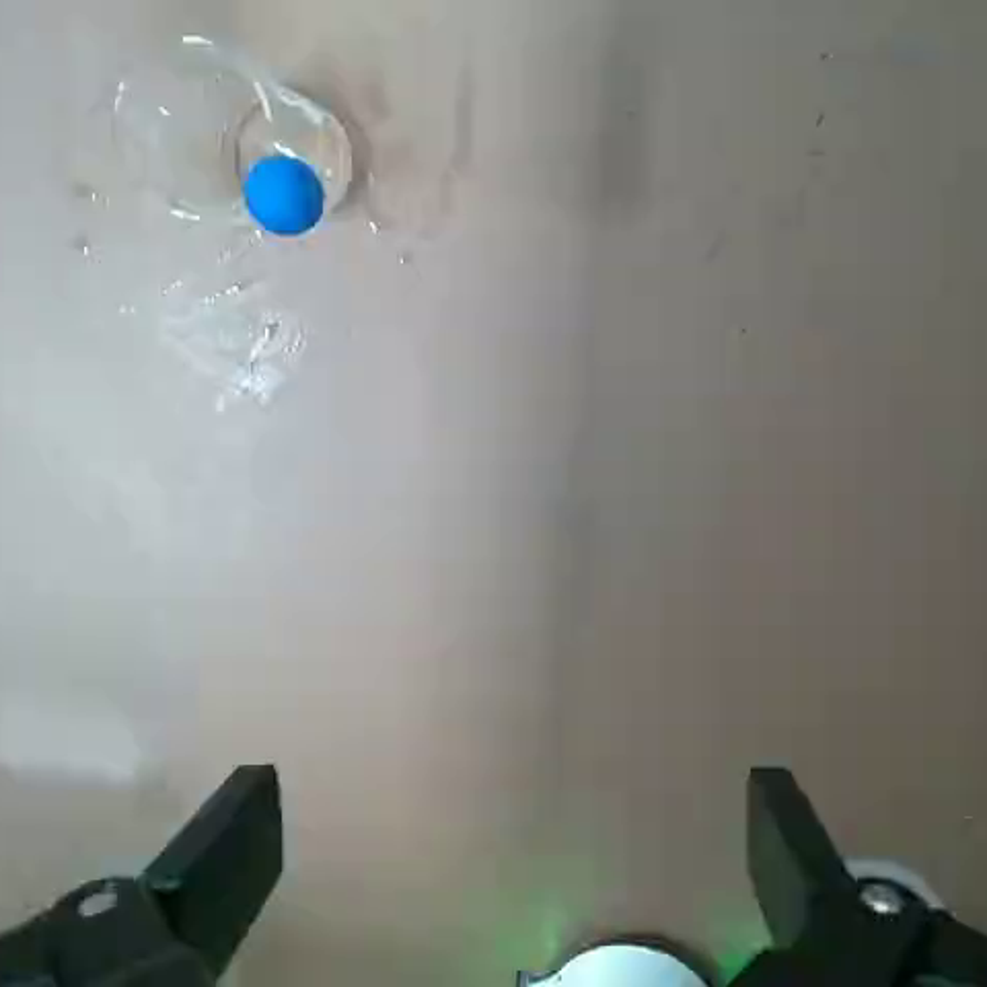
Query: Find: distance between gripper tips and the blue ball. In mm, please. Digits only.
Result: 292
